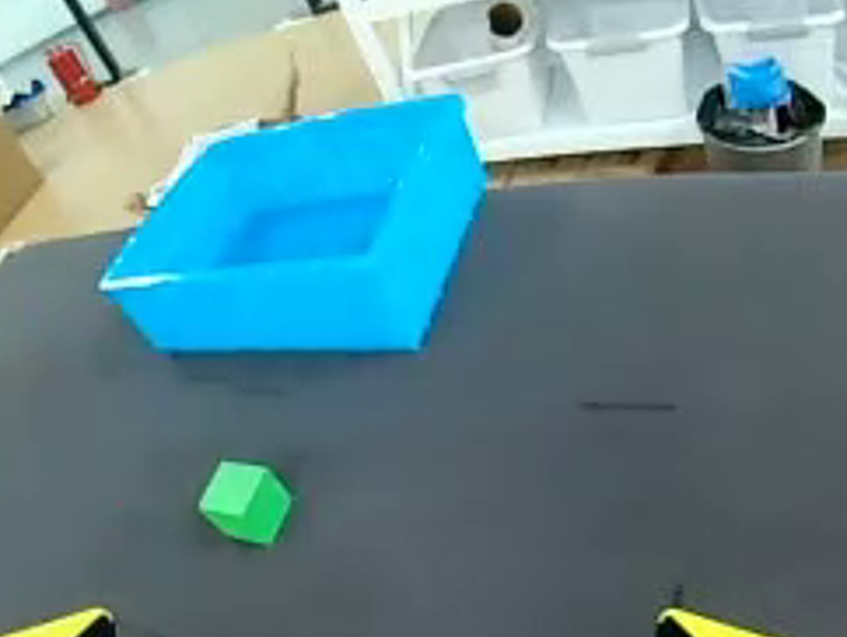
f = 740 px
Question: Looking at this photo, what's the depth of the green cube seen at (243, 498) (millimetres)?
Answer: Around 352mm.

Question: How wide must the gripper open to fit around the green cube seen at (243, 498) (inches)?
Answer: Probably around 1.8in.

